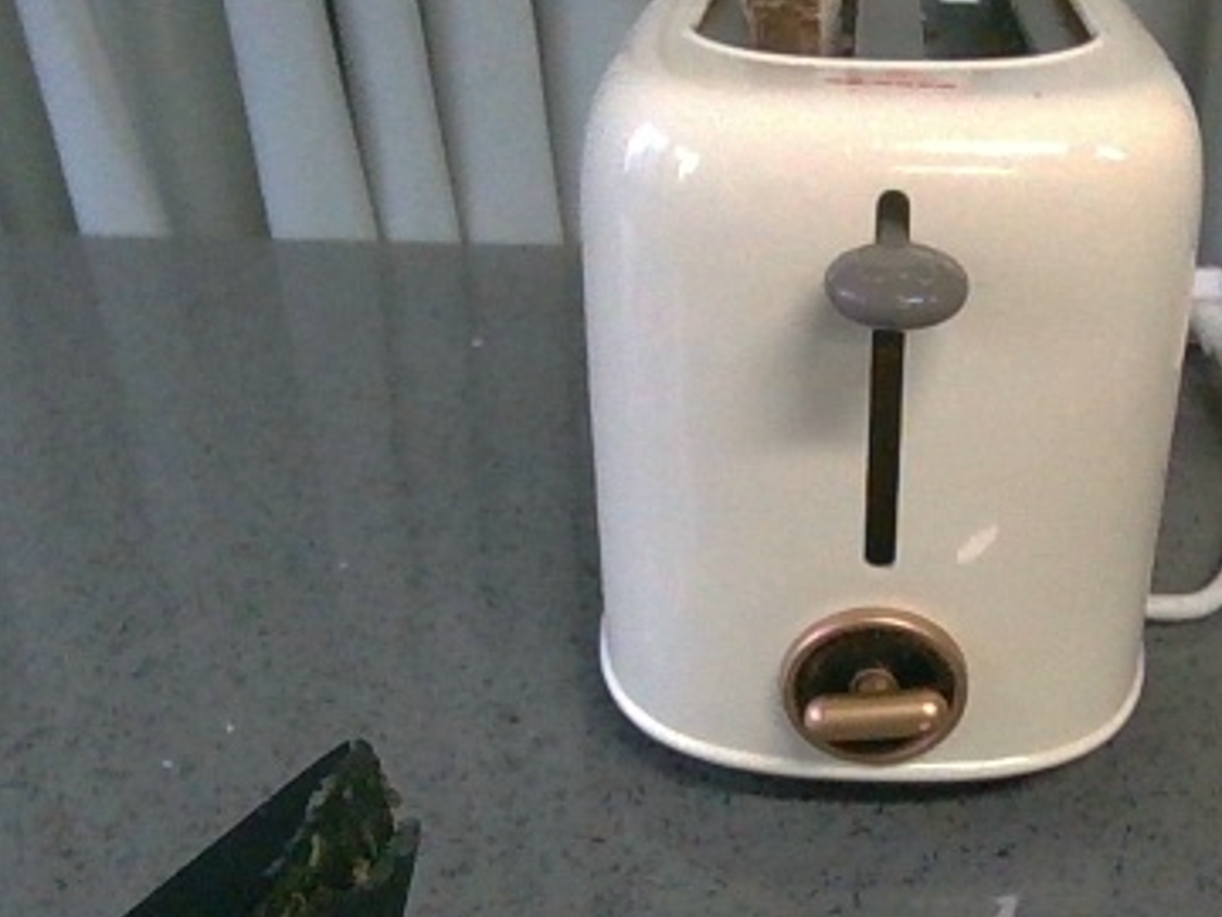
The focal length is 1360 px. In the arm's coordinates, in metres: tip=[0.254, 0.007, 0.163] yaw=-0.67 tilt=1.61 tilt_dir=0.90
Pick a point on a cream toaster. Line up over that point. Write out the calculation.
Cream toaster: at (891, 405)
Spot straight below the gripper: below the picture
Error right in the picture ≈ 0.006 m
Error up in the picture ≈ 0.152 m
Picture right, in the arm's axes = (cos(yaw), sin(yaw)) = (cos(-0.67), sin(-0.67)) = (0.784, -0.621)
Picture up, in the arm's axes = (-sin(yaw), cos(yaw)) = (0.621, 0.784)
Move = error right × picture right + error up × picture up = 0.006 × (0.784, -0.621) + 0.152 × (0.621, 0.784) = (0.099, 0.115) m
Goal = tip + move = (0.254, 0.007) + (0.099, 0.115) = (0.353, 0.122) m
Distance to move = √(0.099² + 0.115²) = 0.152 m
Lined up already (within 0.02 m)? 0.152 ≥ 0.02, so no
